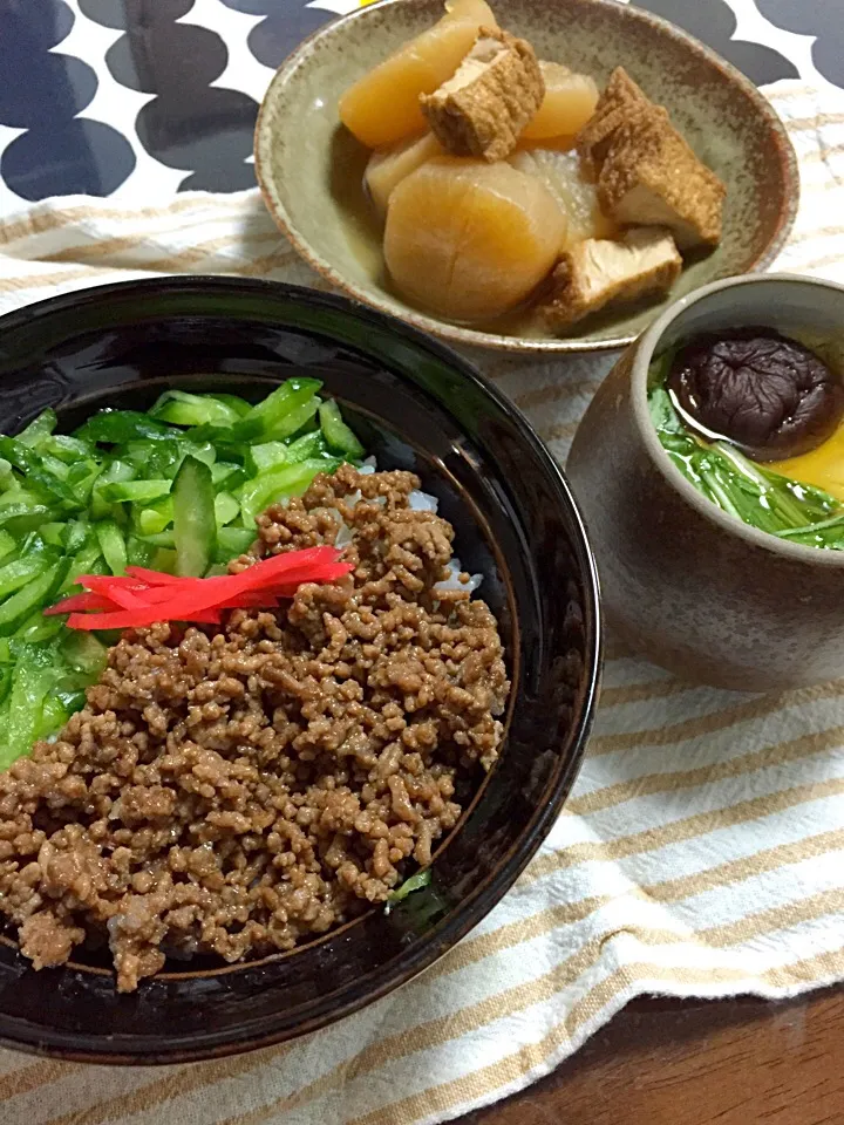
Which is further into the scene, the fried tofu cube seen at [608, 274] or the surface at [261, 895]? Tell me briefly. -> The fried tofu cube seen at [608, 274] is farther.
Need depth of the surface at [502, 635] from the camera. Tell me briefly. -> About 303 millimetres from the camera.
Determine the distance from the fried tofu cube seen at [608, 274] to the surface at [502, 635]. Tell me briefly. -> Around 113 millimetres.
Estimate the camera's range to the surface at [130, 217]. Tell me briefly. -> Close to 378 millimetres.
